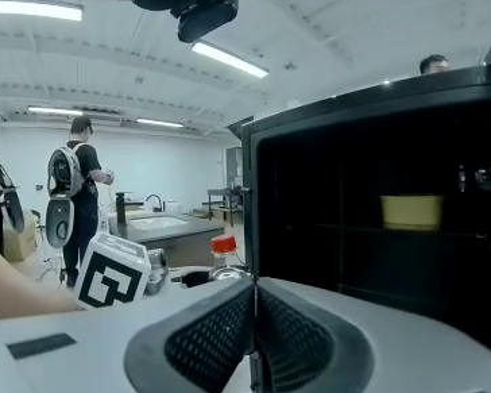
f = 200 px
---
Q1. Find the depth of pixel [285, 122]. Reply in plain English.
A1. 0.30 m from the camera.

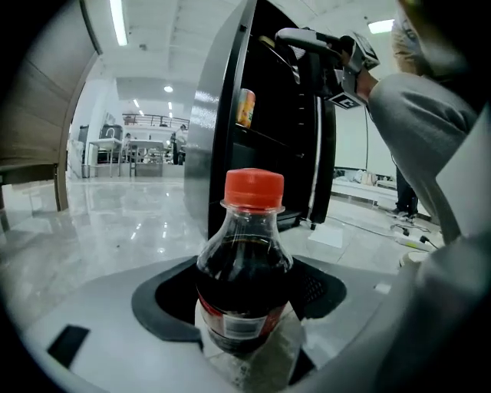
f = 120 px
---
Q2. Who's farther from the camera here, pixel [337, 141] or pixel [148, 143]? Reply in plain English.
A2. Pixel [337, 141] lies farther out.

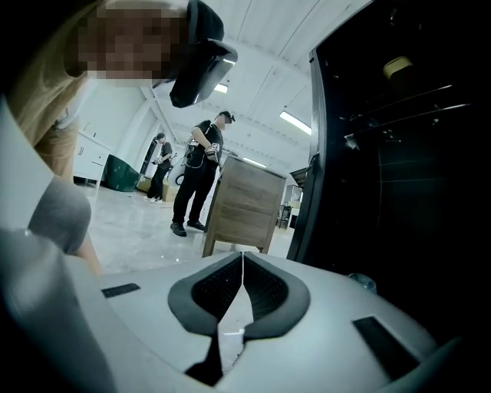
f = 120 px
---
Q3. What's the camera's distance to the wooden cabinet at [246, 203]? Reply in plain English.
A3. Approximately 0.71 m.

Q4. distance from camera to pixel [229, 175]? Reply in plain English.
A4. Close to 0.67 m.

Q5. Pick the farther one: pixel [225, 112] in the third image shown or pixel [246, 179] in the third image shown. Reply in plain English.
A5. Pixel [225, 112] in the third image shown is farther.

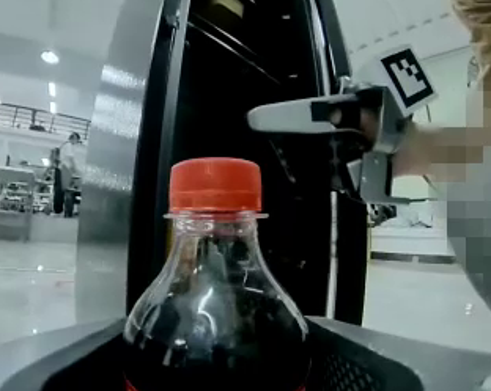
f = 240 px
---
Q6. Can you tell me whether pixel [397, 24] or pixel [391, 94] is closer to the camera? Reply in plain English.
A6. Pixel [391, 94] sits closer.

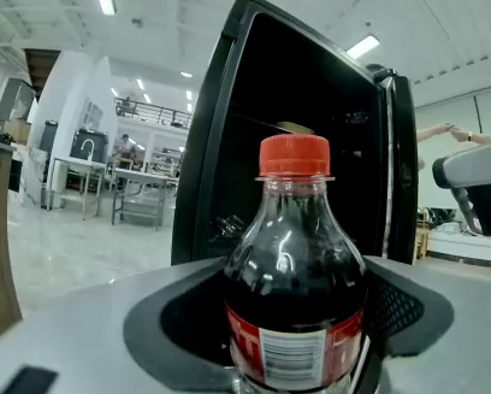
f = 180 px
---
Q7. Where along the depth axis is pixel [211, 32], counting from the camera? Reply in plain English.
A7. Roughly 2.21 m.

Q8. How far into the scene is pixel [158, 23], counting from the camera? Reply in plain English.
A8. The camera is 2.05 m from pixel [158, 23].

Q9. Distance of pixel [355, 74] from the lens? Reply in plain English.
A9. Its depth is about 0.29 m.

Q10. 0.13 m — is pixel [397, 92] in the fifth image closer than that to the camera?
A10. no

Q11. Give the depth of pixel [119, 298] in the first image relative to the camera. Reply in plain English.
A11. Pixel [119, 298] in the first image sits about 0.18 m away.

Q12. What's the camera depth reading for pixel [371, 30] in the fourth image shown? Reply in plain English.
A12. Estimated at 2.81 m.

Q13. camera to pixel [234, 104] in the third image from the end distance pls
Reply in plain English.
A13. Estimated at 2.46 m.

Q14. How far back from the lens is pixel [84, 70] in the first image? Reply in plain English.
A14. Somewhere near 2.87 m.

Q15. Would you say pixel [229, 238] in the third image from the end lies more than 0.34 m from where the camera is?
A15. yes

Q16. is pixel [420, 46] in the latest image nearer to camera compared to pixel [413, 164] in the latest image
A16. no

